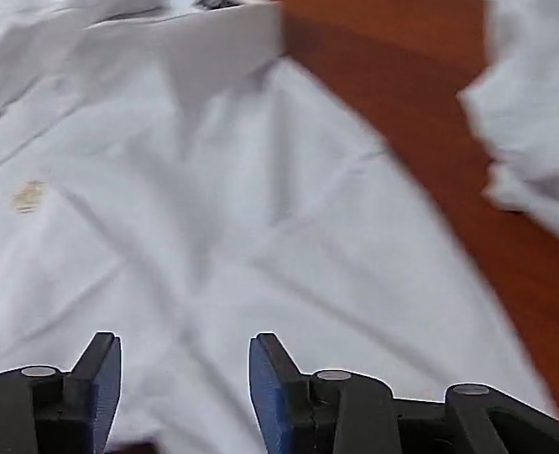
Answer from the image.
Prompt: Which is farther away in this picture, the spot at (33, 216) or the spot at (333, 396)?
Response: The spot at (33, 216).

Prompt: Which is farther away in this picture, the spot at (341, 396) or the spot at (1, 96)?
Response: The spot at (1, 96).

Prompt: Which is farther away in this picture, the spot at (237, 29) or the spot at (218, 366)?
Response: The spot at (237, 29).

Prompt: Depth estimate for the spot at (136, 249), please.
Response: Around 12.6 inches.

